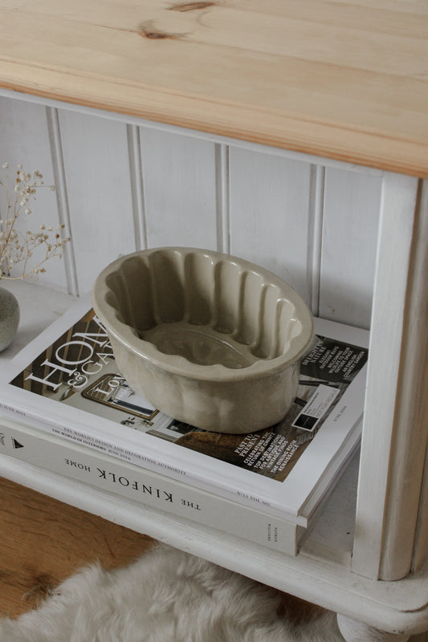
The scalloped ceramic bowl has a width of 8.1 inches.
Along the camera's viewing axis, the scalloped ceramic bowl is 44.0 inches out.
